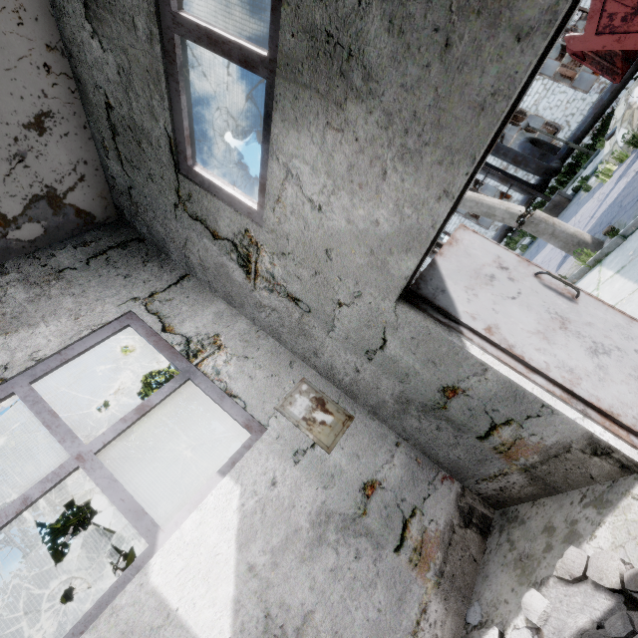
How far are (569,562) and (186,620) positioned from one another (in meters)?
3.01

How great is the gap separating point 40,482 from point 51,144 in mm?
4011

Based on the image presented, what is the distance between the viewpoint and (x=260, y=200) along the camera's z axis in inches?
126

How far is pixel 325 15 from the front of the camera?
1.94 m

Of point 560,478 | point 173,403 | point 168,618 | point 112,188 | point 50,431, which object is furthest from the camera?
point 173,403

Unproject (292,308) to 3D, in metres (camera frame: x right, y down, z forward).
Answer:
(-0.32, -0.13, 3.84)

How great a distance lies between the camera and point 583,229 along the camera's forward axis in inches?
327

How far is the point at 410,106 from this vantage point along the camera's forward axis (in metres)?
1.94

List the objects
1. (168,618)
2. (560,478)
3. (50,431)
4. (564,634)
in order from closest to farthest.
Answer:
(564,634) → (168,618) → (560,478) → (50,431)

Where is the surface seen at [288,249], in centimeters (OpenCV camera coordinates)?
(-31, -72, 330)

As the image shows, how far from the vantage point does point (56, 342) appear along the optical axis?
385 cm

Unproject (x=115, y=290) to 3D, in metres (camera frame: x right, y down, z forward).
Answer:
(-2.87, -0.40, 4.48)

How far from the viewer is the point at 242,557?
9.66 ft

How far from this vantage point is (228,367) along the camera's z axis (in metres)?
4.11

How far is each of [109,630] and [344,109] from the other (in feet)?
14.1

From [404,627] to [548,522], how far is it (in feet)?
5.26

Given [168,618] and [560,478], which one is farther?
[560,478]

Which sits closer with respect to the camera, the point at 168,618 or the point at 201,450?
the point at 168,618

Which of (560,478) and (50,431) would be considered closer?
(560,478)

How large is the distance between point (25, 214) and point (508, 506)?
701 cm

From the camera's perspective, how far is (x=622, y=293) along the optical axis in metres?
4.48

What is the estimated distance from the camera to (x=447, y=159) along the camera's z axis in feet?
6.50

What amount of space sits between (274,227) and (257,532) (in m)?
3.00
